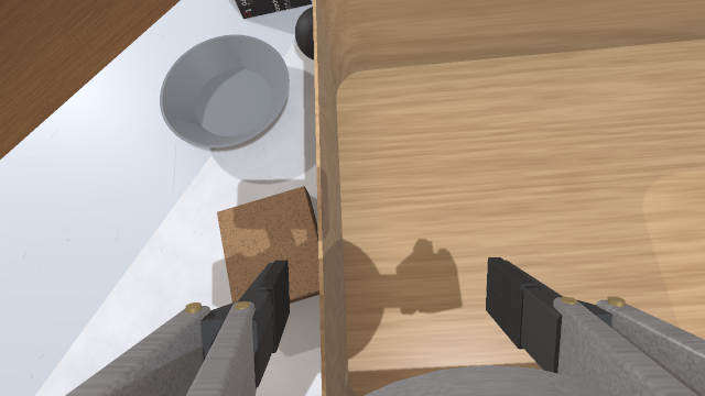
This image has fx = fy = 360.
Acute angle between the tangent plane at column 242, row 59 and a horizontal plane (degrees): 46
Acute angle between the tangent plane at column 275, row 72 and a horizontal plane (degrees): 47
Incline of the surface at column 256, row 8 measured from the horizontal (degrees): 90
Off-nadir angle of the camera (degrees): 19
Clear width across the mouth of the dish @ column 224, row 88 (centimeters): 10.4
